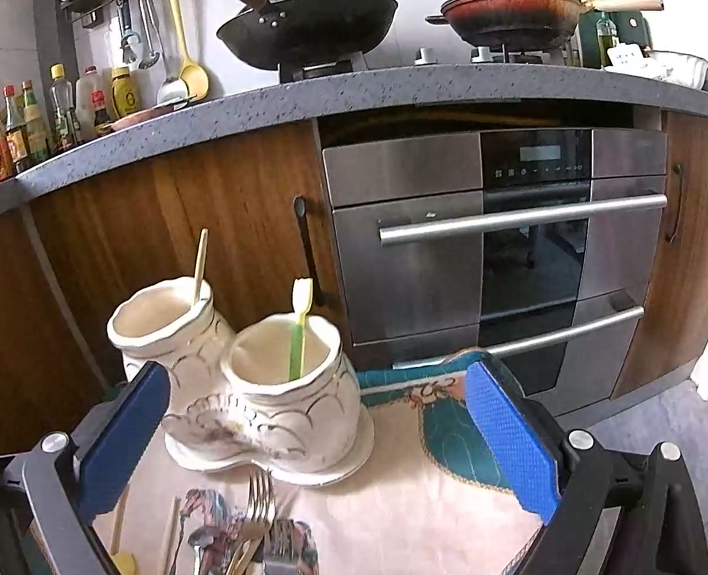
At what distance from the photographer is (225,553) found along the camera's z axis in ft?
0.682

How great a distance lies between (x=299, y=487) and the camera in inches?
10.33

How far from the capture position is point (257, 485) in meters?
0.263

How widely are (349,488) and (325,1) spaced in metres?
0.642

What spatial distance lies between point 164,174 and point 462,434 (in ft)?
1.466

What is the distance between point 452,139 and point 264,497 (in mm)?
433

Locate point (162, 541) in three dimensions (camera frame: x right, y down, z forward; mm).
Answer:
(-144, 208, 212)

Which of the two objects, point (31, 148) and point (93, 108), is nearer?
point (31, 148)

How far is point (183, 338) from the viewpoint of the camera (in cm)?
21.4

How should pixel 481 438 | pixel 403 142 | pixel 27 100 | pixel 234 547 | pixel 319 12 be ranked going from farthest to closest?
1. pixel 27 100
2. pixel 319 12
3. pixel 403 142
4. pixel 481 438
5. pixel 234 547

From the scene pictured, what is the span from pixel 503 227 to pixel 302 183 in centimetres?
25.7

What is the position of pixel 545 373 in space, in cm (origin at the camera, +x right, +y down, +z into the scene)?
(37.0, 16.8, 62.6)

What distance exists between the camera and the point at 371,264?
49.3cm

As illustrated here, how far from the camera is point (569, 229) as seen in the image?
1.606 feet

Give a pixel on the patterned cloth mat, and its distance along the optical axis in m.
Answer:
(444, 493), 0.241 m

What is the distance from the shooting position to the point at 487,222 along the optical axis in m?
0.427

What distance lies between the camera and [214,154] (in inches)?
15.92

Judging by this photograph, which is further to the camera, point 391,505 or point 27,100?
point 27,100
